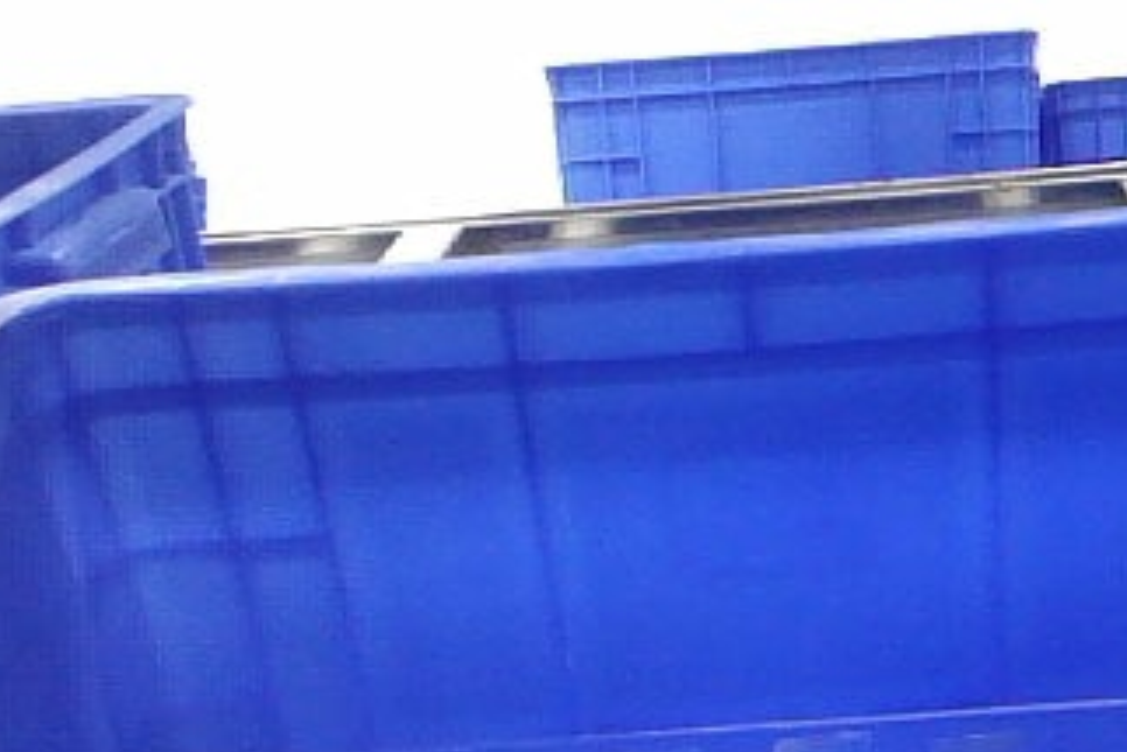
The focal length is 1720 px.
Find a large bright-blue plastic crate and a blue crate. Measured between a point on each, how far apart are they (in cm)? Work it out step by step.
Large bright-blue plastic crate: at (288, 715), depth ≈ 55.0 cm
Blue crate: at (880, 106), depth ≈ 151.4 cm
Gap across the image ≈ 50.8 cm
Depth gap = 151.4 - 55.0 = 96.4 cm
Straight-line distance = sqrt(gap across the image^2 + depth gap^2) = sqrt(50.8^2 + 96.4^2) = 109.0 cm
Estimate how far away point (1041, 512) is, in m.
0.52
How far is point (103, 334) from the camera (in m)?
0.50
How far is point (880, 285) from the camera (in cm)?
49.3
